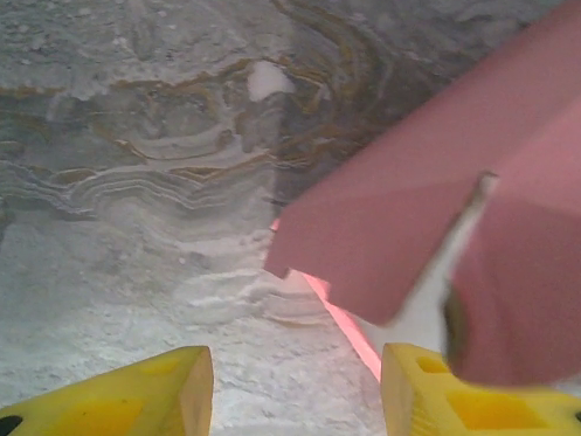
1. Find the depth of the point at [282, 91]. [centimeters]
21.1 centimeters or so.
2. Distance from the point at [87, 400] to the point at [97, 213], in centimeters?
Looks like 13.4 centimeters.
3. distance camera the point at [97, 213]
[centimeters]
19.2 centimeters, roughly.
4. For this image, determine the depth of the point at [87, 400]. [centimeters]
It's about 7.1 centimeters away.
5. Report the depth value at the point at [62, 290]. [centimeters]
I'd estimate 18.9 centimeters.
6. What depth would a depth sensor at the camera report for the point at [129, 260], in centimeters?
It's roughly 19.6 centimeters from the lens.
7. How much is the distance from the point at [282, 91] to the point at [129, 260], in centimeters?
The distance is about 10.2 centimeters.
